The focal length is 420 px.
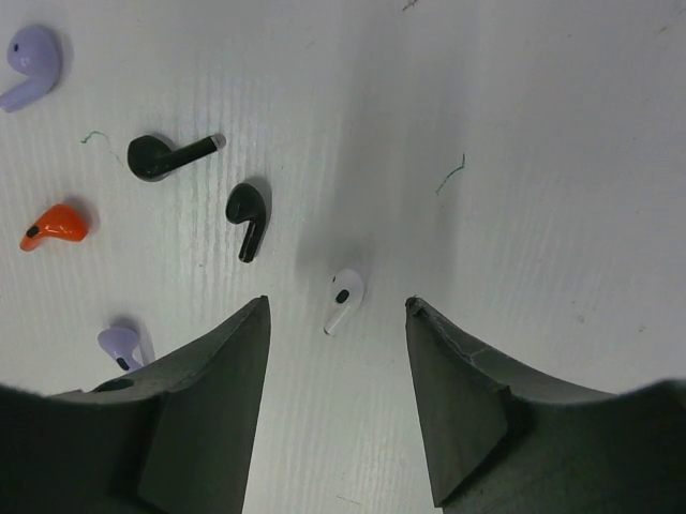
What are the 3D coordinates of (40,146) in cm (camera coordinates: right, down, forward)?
(-11.6, -4.3, 15.9)

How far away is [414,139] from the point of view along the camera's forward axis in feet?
0.494

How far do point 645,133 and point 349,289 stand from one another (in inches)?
4.75

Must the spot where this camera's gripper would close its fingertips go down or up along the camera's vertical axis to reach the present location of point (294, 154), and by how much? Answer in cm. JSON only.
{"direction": "up", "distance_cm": 5.5}

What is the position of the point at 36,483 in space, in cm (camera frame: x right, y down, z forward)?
(-2.9, 2.1, 3.9)

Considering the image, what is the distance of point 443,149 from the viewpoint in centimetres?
15.1

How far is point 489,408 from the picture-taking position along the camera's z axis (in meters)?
0.064

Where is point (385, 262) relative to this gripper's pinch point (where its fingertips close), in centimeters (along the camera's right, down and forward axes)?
(1.9, -1.5, 2.0)

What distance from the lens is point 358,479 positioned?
21.6 centimetres

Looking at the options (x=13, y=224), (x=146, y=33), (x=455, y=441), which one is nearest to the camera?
(x=455, y=441)

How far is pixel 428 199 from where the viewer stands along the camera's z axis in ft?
0.521

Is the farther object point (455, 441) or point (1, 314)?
point (1, 314)

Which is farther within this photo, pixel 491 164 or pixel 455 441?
pixel 491 164

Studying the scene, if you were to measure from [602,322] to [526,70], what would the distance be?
108mm

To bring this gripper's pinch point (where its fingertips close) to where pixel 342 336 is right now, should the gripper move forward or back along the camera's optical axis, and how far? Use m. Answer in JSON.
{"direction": "forward", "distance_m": 0.034}

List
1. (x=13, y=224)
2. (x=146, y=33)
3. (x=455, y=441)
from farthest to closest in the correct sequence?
(x=13, y=224)
(x=146, y=33)
(x=455, y=441)

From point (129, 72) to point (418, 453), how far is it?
0.681 ft

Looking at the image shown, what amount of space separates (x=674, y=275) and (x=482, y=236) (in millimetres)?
79

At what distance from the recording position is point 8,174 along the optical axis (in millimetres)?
164

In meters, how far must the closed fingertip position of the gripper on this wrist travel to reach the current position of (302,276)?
0.030

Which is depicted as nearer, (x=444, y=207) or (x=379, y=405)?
(x=444, y=207)

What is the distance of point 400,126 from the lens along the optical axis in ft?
0.490

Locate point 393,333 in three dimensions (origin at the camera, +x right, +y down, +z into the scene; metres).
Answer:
(0.022, 0.033, 0.182)

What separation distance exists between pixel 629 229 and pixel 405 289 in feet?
0.290

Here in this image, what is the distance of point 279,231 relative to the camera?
16.7cm

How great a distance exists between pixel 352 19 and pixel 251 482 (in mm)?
222

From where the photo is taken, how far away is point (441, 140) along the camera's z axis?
15.0cm
